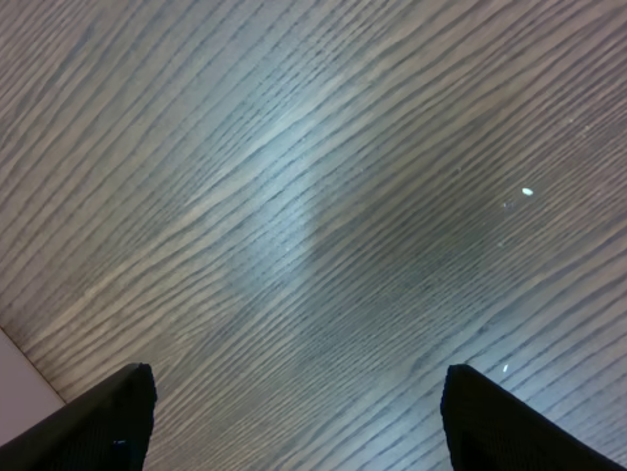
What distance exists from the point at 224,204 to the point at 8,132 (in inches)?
5.88

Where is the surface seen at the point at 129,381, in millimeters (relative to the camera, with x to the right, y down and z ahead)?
(-37, 29, 82)

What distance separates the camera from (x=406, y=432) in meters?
0.278

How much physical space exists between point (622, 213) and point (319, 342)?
0.191 m

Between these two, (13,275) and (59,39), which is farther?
(13,275)

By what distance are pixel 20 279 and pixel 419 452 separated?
0.292 metres

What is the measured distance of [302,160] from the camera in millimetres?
253

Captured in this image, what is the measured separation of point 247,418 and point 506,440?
245mm

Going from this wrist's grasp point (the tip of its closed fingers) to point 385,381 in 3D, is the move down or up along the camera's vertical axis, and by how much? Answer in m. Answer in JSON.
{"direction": "down", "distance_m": 0.059}

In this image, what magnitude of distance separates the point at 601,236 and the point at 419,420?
0.509 ft

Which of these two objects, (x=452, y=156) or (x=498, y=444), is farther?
(x=452, y=156)

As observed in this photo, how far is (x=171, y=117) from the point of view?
0.254 m

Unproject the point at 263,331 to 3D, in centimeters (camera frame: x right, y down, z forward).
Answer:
(-3.3, 6.2, 27.3)

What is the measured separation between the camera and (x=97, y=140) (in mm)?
259

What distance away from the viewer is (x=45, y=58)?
0.252 metres

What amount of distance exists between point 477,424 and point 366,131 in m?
0.194

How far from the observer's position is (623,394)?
0.264 m

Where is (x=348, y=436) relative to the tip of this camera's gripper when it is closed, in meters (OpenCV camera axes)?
(0.028, 0.098, 0.187)

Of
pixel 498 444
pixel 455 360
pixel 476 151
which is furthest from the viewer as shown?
pixel 455 360

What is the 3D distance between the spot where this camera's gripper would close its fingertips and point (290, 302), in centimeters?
17.4

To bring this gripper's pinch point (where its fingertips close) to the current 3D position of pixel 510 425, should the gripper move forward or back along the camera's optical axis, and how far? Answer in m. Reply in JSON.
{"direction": "back", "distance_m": 0.027}

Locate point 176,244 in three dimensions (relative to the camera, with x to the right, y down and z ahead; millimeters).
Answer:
(-88, 5, 267)

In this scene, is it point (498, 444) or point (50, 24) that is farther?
point (50, 24)

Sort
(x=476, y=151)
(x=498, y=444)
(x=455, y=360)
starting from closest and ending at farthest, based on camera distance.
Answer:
1. (x=498, y=444)
2. (x=476, y=151)
3. (x=455, y=360)

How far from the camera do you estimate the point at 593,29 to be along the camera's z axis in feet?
0.763

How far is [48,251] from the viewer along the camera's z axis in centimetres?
27.3

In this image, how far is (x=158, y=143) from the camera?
25.7 centimetres
